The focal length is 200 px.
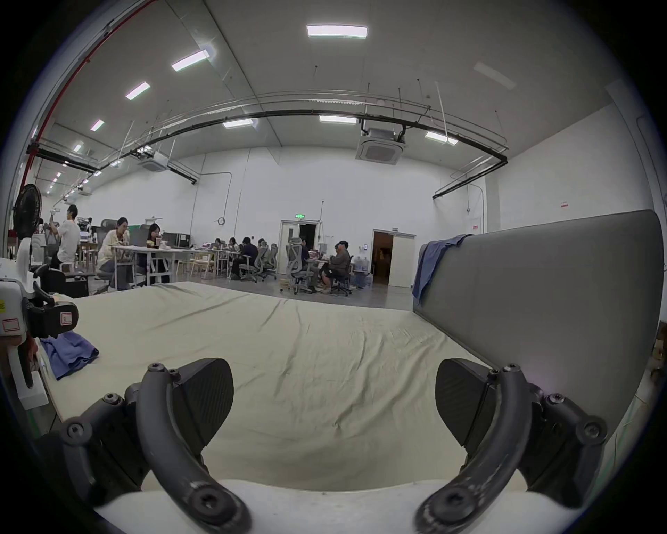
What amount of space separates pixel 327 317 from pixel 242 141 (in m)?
8.550

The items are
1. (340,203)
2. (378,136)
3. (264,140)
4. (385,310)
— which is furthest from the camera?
(340,203)

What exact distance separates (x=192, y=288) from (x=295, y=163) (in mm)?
7298

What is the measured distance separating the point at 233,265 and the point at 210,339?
4.704 meters

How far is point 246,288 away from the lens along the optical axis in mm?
3934

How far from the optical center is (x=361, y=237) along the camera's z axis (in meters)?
7.197

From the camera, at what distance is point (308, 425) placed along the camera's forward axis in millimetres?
305

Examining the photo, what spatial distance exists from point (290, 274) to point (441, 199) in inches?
268.22

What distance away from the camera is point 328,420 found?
325mm

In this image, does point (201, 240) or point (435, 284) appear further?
point (201, 240)

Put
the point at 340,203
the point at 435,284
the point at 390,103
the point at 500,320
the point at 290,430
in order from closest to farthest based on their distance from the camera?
the point at 290,430, the point at 500,320, the point at 435,284, the point at 390,103, the point at 340,203

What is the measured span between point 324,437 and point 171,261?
2.283 metres

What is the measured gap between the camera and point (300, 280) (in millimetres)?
4245

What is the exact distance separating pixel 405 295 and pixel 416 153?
217.17 inches

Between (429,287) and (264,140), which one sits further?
(264,140)

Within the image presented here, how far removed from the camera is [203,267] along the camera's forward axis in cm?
475.0

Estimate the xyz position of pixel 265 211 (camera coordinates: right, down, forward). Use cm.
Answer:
(-263.5, -214.9, 720.3)

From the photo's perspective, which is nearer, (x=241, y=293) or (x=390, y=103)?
(x=241, y=293)

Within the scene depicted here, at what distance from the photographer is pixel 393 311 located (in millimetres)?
1323

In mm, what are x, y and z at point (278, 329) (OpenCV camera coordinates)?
(-238, 268, 808)

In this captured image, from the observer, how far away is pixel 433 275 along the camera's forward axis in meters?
1.078

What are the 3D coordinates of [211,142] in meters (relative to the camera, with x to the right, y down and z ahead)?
(-5.154, -5.286, 6.230)

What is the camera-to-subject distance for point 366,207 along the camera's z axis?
714.8cm
